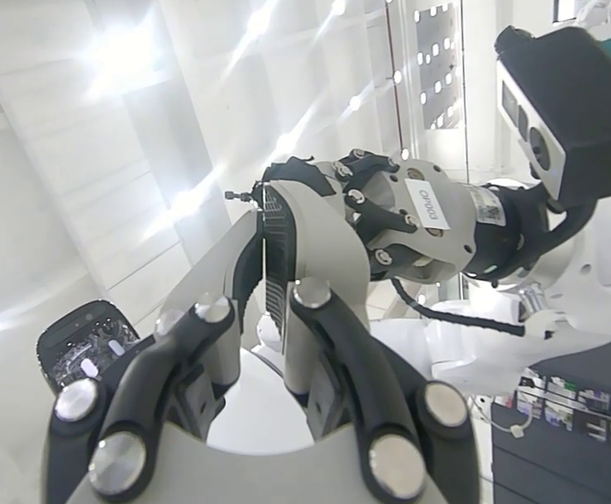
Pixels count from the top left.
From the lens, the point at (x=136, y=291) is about 536 cm away.
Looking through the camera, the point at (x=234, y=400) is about 48 cm away.
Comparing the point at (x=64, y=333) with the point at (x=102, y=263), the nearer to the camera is the point at (x=64, y=333).
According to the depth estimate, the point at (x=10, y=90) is 364 cm from the camera.
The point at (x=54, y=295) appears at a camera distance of 463 cm.
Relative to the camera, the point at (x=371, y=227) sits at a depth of 20 cm.
